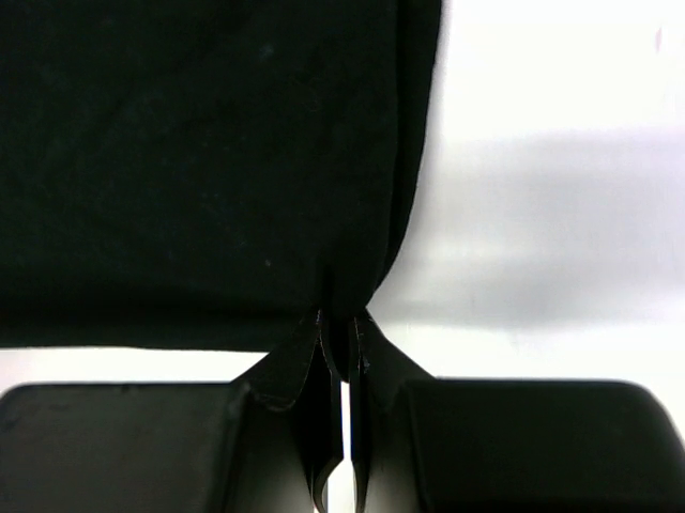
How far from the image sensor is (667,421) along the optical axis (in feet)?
0.102

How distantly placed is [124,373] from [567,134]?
193 millimetres

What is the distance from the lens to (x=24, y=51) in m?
0.129

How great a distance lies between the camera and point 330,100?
0.408ft

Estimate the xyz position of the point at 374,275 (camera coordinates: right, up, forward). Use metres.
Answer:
(0.012, -0.007, 0.146)

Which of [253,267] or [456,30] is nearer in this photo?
[456,30]

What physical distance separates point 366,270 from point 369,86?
59 mm

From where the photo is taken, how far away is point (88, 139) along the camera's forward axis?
0.139 m

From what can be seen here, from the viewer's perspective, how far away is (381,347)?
0.326ft

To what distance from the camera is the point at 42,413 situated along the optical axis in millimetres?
32

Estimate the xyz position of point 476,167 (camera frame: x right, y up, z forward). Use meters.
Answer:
(0.043, 0.028, 0.132)

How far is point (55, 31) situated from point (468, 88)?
0.125 m

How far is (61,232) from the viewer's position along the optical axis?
0.505 ft

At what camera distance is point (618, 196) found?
13.2cm

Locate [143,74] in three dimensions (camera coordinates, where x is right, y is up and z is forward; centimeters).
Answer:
(-5.9, 5.5, 12.7)

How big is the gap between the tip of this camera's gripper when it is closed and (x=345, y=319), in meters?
0.004

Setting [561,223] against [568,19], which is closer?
[568,19]

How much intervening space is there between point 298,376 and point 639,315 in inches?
5.13

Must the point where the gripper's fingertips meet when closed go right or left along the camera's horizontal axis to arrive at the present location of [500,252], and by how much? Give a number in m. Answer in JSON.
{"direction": "right", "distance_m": 0.055}

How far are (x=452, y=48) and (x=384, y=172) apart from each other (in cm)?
4.0

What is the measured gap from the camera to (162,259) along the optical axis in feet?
0.499

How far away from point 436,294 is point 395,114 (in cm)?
6.5

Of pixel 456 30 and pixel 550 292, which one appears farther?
pixel 550 292

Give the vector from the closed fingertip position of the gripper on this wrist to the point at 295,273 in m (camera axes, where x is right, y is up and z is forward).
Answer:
(-0.015, 0.014, -0.002)

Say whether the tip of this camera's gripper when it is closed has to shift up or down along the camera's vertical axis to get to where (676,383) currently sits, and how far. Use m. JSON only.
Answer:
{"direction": "down", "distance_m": 0.027}
